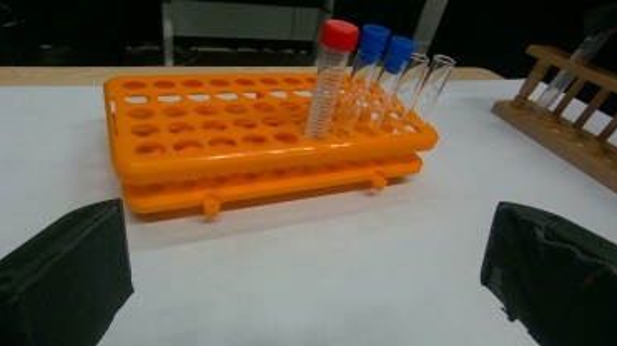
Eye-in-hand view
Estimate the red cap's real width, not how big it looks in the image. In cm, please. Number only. 2.1
